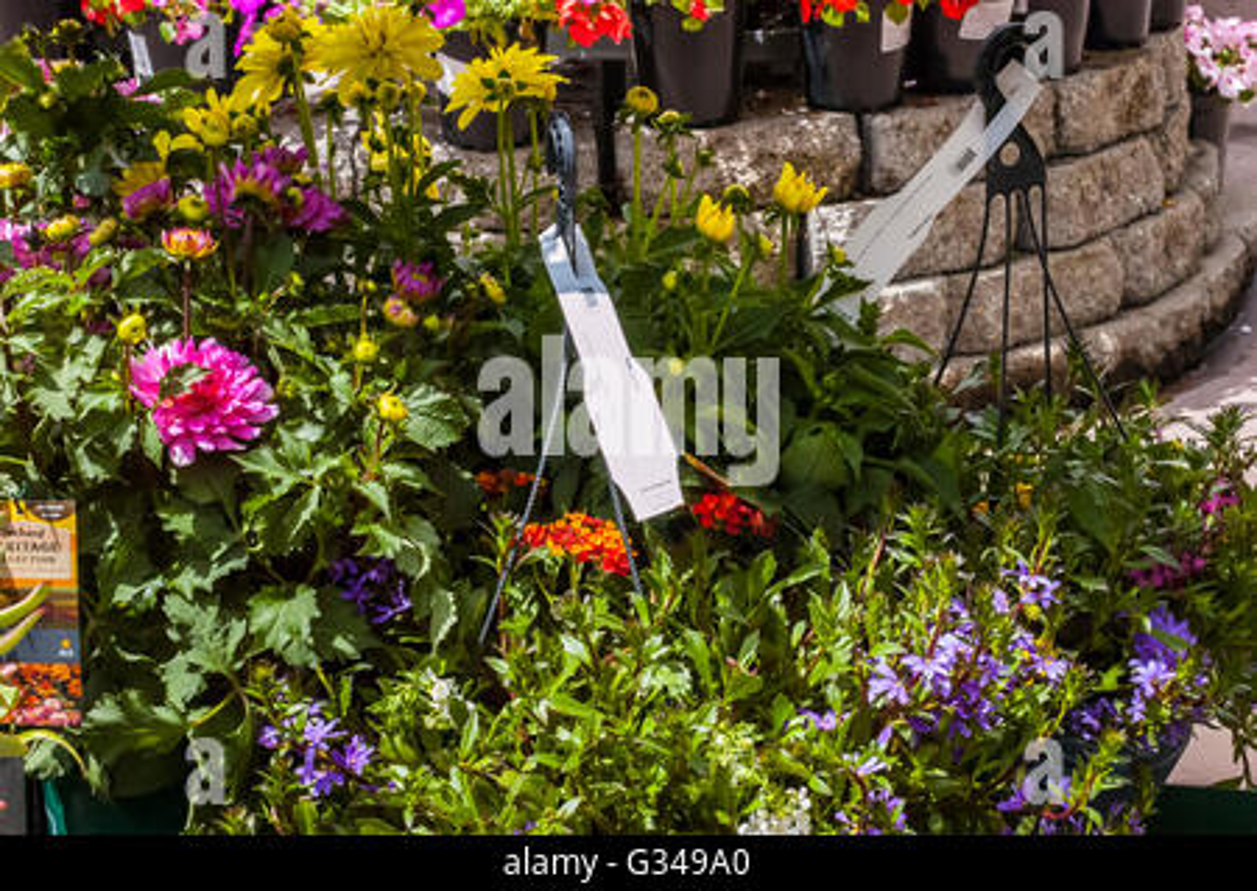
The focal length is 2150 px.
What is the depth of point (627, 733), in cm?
123.8
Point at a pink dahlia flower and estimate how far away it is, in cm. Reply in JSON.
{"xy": [202, 398], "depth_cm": 131.0}
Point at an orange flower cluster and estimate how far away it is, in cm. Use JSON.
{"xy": [582, 540], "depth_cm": 135.4}
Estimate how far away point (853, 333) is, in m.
1.499
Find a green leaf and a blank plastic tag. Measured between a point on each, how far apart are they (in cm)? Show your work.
Green leaf: pixel (286, 624), depth ≈ 130.5 cm
Blank plastic tag: pixel (615, 386), depth ≈ 127.3 cm
Gap across the image ≈ 24.6 cm
Depth gap = 130.5 - 127.3 = 3.2 cm
Distance = √(gap across the image² + depth gap²) = √(24.6² + 3.2²) = 24.8 cm
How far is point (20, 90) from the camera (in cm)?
142.8
